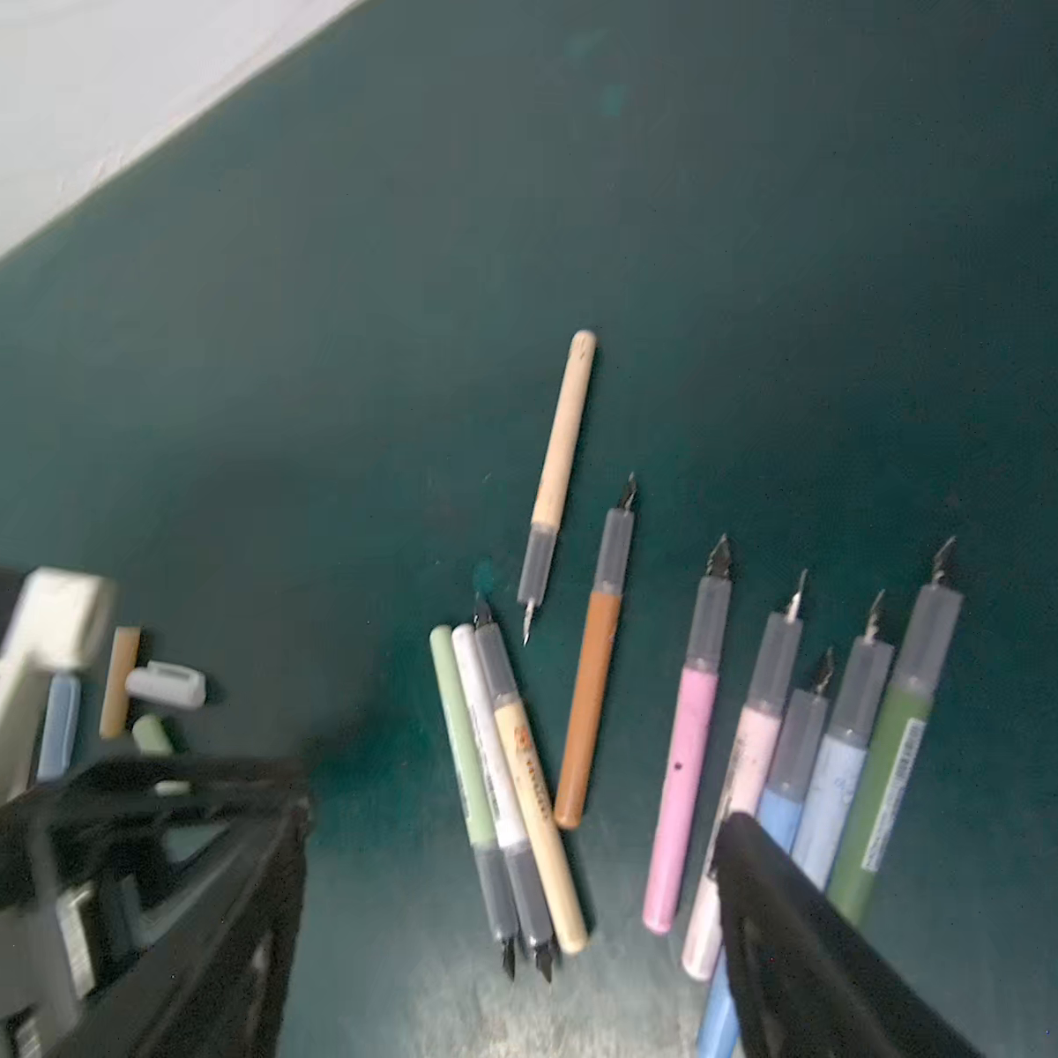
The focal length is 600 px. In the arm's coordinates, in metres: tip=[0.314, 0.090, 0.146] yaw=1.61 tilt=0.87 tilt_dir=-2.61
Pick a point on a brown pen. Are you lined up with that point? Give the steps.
Brown pen: pixel (587, 706)
Where the gripper would land if it went straight down: (686, 764)
Error right in the image ≈ -0.034 m
Error up in the image ≈ 0.017 m
Image right, in the arm's axes = (cos(yaw), sin(yaw)) = (cos(1.61), sin(1.61)) = (-0.039, 0.999)
Image up, in the arm's axes = (-sin(yaw), cos(yaw)) = (-0.999, -0.039)
Move = error right × image right + error up × image up = -0.034 × (-0.039, 0.999) + 0.017 × (-0.999, -0.039) = (-0.016, -0.035) m
New position = tip + move = (0.314, 0.090) + (-0.016, -0.035) = (0.298, 0.055) m
Length of the move = √((-0.016)² + (-0.035)²) = 0.038 m
Lined up (within 0.02 m)? 0.038 ≥ 0.02, so no
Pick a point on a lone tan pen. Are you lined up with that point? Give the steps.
Lone tan pen: pixel (559, 468)
Where the gripper would land if it went straight down: (686, 764)
Error right in the image ≈ -0.042 m
Error up in the image ≈ 0.105 m
Image right, in the arm's axes = (cos(yaw), sin(yaw)) = (cos(1.61), sin(1.61)) = (-0.039, 0.999)
Image up, in the arm's axes = (-sin(yaw), cos(yaw)) = (-0.999, -0.039)
Move = error right × image right + error up × image up = -0.042 × (-0.039, 0.999) + 0.105 × (-0.999, -0.039) = (-0.103, -0.046) m
New position = tip + move = (0.314, 0.090) + (-0.103, -0.046) = (0.211, 0.044) m
Length of the move = √((-0.103)² + (-0.046)²) = 0.113 m
Lined up (within 0.02 m)? 0.113 ≥ 0.02, so no
